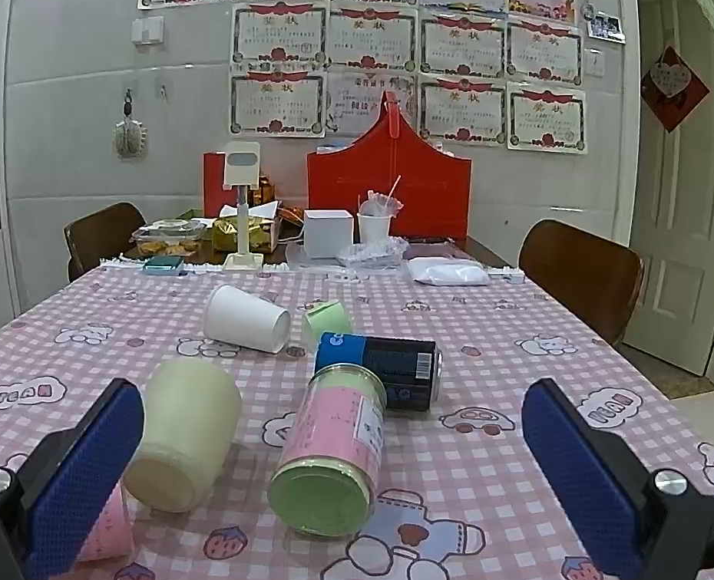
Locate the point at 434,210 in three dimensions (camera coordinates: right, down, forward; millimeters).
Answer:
(197, -199, 1182)

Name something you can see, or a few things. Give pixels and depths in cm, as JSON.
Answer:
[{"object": "pink-and-green cup", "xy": [333, 453], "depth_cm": 27.5}, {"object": "cream cup", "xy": [187, 437], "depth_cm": 28.6}]

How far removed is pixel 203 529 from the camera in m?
0.279

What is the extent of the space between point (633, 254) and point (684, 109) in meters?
1.654

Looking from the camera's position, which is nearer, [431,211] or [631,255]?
[631,255]

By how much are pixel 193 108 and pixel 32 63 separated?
2.058ft

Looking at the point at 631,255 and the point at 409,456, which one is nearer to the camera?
the point at 409,456

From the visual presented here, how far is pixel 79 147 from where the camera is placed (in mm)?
1263

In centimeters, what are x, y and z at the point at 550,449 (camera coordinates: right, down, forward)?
(4.4, 3.7, 9.8)

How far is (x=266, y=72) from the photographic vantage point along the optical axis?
123.7 cm

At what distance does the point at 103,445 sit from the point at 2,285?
1.688 meters

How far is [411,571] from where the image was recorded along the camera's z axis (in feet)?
0.849

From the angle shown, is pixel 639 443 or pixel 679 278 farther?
pixel 679 278

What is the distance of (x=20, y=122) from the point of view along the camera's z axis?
121.5 centimetres

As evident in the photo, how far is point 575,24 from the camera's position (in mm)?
1229

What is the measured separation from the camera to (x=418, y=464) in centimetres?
36.5

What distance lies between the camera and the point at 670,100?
1815mm

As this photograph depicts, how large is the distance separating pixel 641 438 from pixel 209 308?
48.5 centimetres
